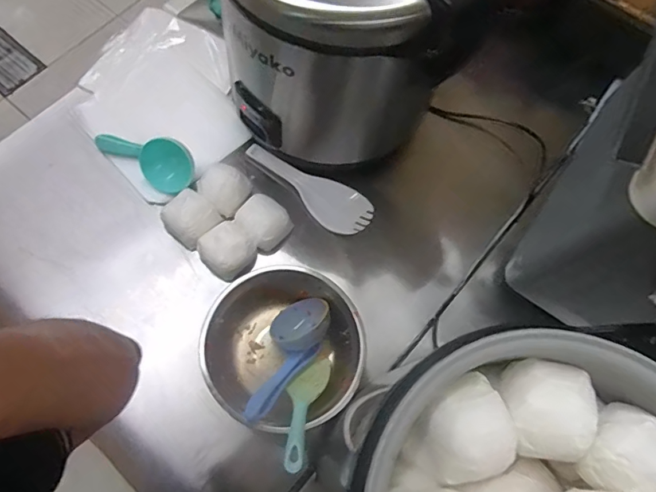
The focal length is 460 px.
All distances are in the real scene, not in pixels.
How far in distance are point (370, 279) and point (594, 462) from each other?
0.414 m

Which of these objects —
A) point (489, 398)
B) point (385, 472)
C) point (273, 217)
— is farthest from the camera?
point (273, 217)

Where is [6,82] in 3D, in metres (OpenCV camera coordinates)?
(-1.403, -0.716, 1.882)

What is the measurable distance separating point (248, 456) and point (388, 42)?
604 millimetres

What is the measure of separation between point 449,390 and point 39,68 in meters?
2.223

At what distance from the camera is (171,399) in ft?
2.288

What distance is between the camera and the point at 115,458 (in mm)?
650

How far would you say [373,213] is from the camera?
0.813 metres

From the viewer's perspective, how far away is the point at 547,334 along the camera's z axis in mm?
436

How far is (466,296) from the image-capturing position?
78.6cm

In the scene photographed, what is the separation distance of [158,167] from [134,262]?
0.574ft

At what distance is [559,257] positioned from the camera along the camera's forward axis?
641 mm

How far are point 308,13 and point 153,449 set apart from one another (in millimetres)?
645

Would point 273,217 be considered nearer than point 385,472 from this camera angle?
No

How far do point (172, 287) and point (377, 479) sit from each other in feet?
1.619

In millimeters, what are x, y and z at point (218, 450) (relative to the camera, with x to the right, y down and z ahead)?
(-163, 304, 668)

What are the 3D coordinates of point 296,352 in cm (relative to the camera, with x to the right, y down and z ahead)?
(-4.9, 15.9, 68.3)

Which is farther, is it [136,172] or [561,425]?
[136,172]

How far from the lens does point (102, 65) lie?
2.945 ft

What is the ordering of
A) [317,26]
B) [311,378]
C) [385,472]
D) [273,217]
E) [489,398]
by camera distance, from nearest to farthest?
1. [385,472]
2. [489,398]
3. [317,26]
4. [311,378]
5. [273,217]

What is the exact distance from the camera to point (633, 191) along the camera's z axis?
1.659ft

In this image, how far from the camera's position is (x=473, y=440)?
0.417 meters
